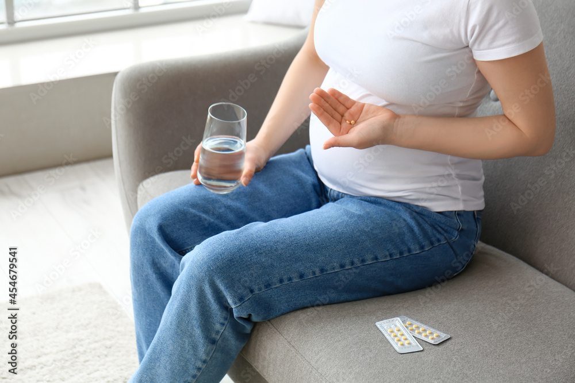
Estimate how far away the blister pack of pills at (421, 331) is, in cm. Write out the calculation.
Opposite edges: (399, 317), (448, 338)
Physical size ~ 8.4 cm
Apparent size = sqrt((448 - 399)**2 + (338 - 317)**2) = 53 px
Focal length ~ 1340 px
Distance from the camera = focal length * physical size / apparent size = 1340 * 8.4 / 53 = 212.4 cm
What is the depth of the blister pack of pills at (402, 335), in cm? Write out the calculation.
Opposite edges: (376, 322), (422, 349)
Physical size ~ 8.4 cm
Apparent size = sqrt((422 - 376)**2 + (349 - 322)**2) = 53 px
Distance from the camera = focal length * physical size / apparent size = 1340 * 8.4 / 53 = 212.4 cm
